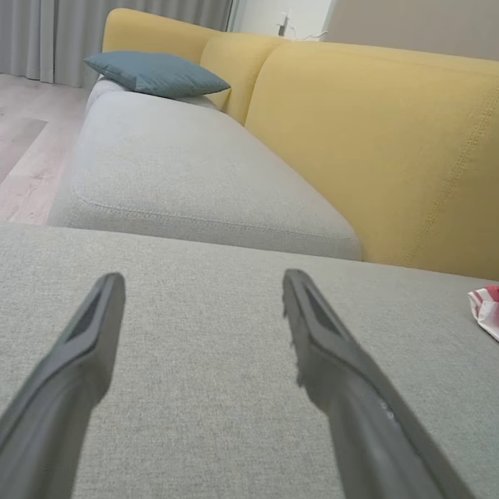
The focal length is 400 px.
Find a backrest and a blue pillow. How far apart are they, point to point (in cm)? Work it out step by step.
Backrest: at (444, 143), depth ≈ 65.7 cm
Blue pillow: at (155, 73), depth ≈ 161.6 cm
Offset across the image ≈ 79.1 cm
Depth offset = 161.6 - 65.7 = 95.9 cm
Distance = √(offset across the image² + depth offset²) = √(79.1² + 95.9²) = 124.3 cm
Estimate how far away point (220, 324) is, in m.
0.337
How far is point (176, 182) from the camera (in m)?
0.703
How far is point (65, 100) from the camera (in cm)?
288.4
